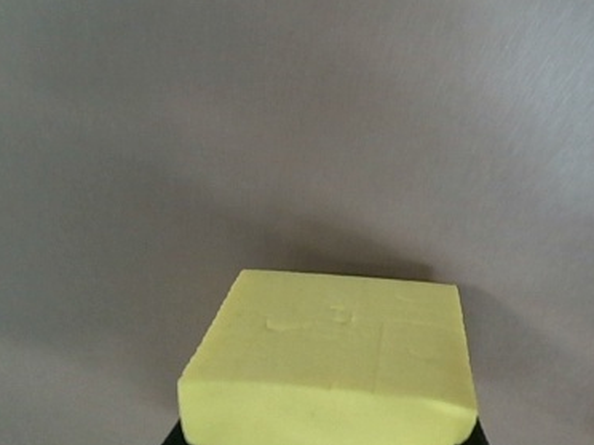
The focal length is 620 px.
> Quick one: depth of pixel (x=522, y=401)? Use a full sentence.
The picture puts pixel (x=522, y=401) at a depth of 195 mm.
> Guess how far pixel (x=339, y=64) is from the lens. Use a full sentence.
In this image, the depth of pixel (x=339, y=64) is roughly 174 mm.
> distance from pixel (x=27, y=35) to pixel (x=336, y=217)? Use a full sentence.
The real-world distance between pixel (x=27, y=35) and pixel (x=336, y=217) is approximately 103 mm.
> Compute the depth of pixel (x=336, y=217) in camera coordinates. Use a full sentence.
The picture puts pixel (x=336, y=217) at a depth of 186 mm.
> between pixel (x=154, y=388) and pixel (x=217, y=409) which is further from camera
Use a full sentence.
In terms of distance to the camera, between pixel (x=154, y=388) and pixel (x=217, y=409) the larger belongs to pixel (x=154, y=388).
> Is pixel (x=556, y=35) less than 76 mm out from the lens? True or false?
False
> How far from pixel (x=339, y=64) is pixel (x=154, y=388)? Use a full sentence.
The segment joining pixel (x=154, y=388) and pixel (x=339, y=64) has a length of 121 mm.
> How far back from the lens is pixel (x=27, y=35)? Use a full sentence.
From the viewpoint of this photo, pixel (x=27, y=35) is 185 mm away.
